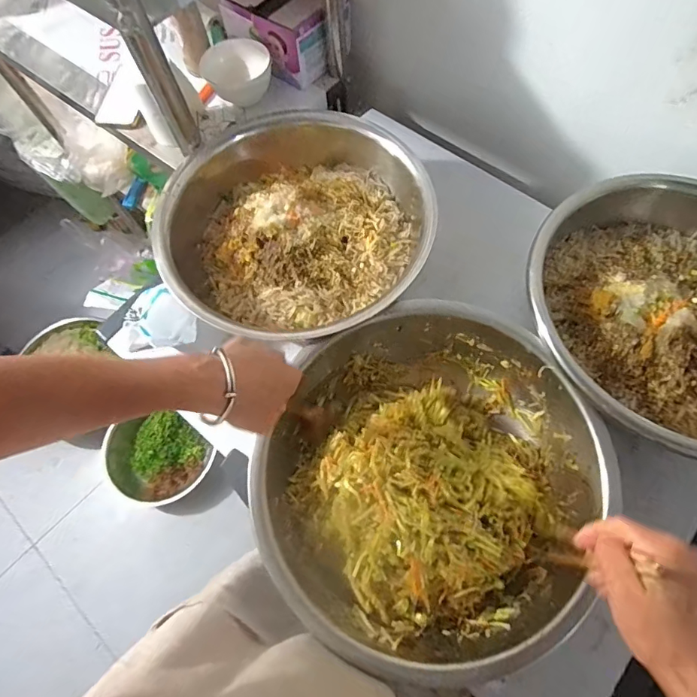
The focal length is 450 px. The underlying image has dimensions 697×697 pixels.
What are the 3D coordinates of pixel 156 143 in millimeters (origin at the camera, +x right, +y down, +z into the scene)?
(-354, -381, 837)

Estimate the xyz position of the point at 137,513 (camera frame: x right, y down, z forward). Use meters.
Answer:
(-0.690, 0.539, 1.533)

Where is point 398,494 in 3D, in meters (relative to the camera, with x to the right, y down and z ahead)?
(0.055, 0.159, 0.496)

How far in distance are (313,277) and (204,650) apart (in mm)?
441

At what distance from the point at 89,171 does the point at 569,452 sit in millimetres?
1307

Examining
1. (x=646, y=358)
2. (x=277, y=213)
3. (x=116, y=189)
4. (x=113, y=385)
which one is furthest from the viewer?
(x=116, y=189)

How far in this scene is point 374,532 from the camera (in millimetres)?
491

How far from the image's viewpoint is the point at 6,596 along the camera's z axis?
1416 millimetres

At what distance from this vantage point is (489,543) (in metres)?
0.481

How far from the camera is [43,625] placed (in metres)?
1.430

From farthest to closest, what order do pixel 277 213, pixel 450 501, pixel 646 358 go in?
pixel 277 213 → pixel 646 358 → pixel 450 501

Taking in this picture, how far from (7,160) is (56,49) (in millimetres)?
1012

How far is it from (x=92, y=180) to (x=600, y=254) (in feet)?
4.129

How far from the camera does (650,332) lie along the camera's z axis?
0.539m

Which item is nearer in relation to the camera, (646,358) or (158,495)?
(646,358)

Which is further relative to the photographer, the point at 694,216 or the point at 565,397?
the point at 694,216

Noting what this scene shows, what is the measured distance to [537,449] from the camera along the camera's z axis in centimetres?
58.0

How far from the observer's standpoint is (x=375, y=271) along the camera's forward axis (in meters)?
0.656

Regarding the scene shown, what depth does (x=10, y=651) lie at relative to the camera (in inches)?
55.10

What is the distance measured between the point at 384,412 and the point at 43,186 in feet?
6.605

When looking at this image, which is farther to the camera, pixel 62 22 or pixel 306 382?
pixel 62 22

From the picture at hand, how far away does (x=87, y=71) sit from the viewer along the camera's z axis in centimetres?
92.0

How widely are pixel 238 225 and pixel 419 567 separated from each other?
20.14 inches
